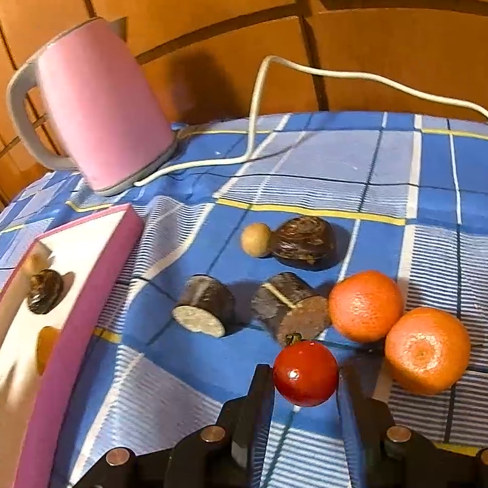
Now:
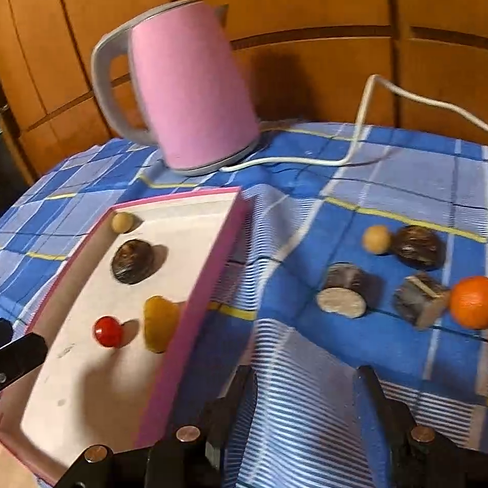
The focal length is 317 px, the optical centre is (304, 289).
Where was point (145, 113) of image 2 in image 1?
[61, 140]
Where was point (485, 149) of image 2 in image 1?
[417, 118]
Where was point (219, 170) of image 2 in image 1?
[133, 185]
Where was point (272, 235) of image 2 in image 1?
[151, 250]
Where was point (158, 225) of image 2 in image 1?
[68, 251]
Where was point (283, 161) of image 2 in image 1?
[189, 167]
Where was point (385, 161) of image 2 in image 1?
[296, 148]
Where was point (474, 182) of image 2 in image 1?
[398, 156]
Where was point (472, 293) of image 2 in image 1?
[353, 294]
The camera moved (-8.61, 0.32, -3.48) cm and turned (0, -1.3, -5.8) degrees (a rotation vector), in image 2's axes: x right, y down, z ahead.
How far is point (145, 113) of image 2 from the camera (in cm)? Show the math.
Match in image 1: (61, 140)
Lens distortion: too large to triangulate
Depth ≈ 34.2 cm
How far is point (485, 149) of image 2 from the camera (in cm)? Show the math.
Match in image 1: (417, 118)
Lens distortion: too large to triangulate
Depth ≈ 35.0 cm
